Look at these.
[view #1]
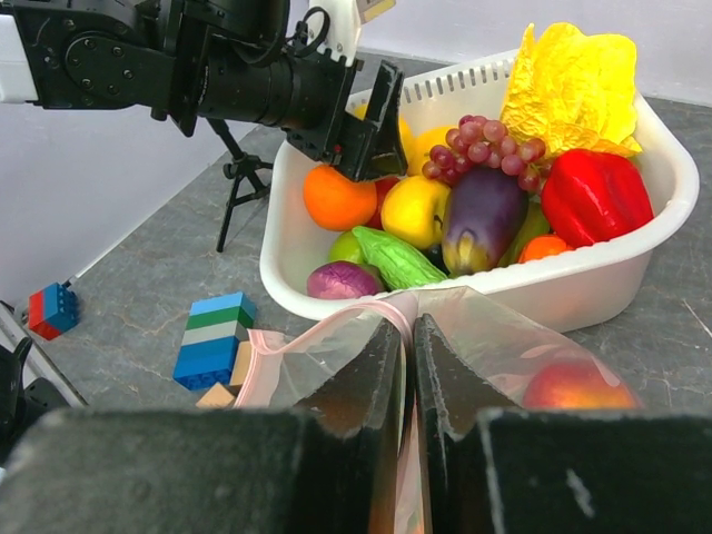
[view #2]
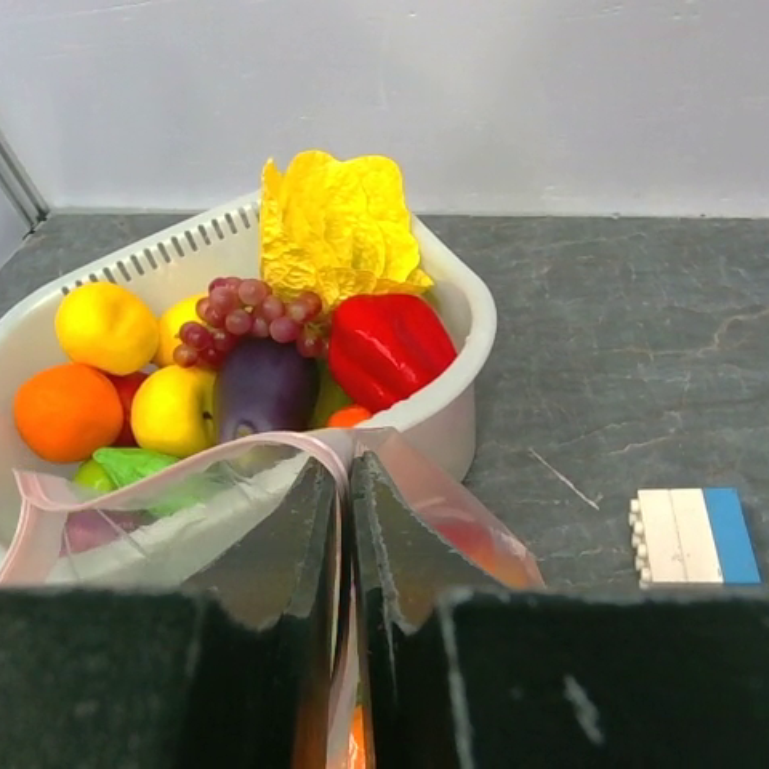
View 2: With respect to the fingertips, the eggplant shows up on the left side of the frame.
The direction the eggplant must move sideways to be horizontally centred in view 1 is left.
